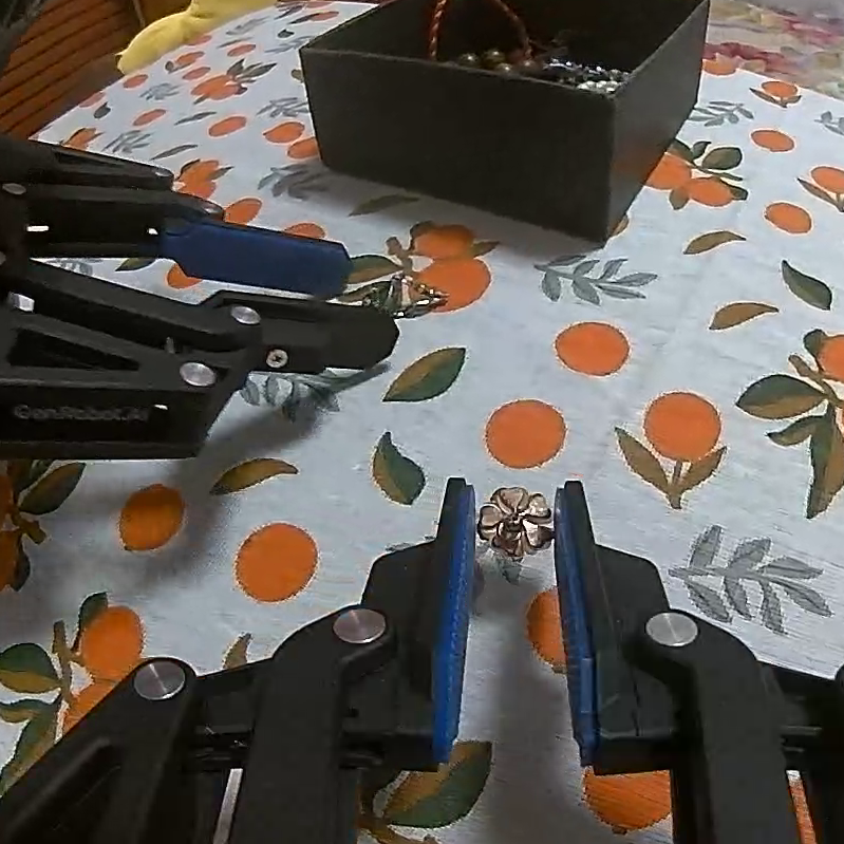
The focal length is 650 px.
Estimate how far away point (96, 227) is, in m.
0.150
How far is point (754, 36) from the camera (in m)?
1.123
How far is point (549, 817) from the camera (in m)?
0.103
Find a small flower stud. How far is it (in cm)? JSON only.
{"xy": [516, 520], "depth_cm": 12.6}
